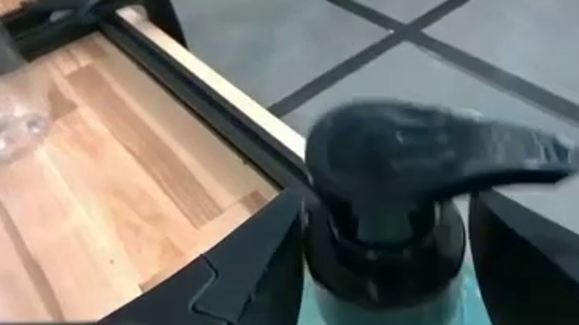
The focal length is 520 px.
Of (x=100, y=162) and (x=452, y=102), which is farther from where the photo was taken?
(x=452, y=102)

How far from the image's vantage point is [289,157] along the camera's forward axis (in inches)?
13.25

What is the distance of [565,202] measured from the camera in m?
1.26

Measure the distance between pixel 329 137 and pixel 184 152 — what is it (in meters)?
0.31

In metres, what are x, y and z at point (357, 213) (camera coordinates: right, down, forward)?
(0.011, 0.008, 0.080)

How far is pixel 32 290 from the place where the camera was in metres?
0.32

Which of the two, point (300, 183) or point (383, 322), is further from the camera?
point (300, 183)

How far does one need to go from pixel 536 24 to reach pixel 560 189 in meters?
0.81

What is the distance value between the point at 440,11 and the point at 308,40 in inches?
21.12

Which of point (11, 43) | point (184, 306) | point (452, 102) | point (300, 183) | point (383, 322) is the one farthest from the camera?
point (452, 102)

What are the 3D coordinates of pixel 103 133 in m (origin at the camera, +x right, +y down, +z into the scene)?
(-0.138, -0.022, 0.405)

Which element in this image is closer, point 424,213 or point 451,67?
point 424,213

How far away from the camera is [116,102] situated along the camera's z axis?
1.408 feet

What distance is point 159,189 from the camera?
35.3cm

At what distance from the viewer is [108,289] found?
30.7cm

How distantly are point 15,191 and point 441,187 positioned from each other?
370 millimetres

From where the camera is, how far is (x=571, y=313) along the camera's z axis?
0.07 m

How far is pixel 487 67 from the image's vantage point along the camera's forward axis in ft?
5.52

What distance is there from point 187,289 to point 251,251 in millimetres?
13

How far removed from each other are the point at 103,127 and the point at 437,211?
366mm

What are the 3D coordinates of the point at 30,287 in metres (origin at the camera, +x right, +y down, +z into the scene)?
(-0.147, 0.071, 0.318)

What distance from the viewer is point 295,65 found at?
6.188 feet

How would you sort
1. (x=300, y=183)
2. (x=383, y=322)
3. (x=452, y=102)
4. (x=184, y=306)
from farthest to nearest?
(x=452, y=102) → (x=300, y=183) → (x=383, y=322) → (x=184, y=306)
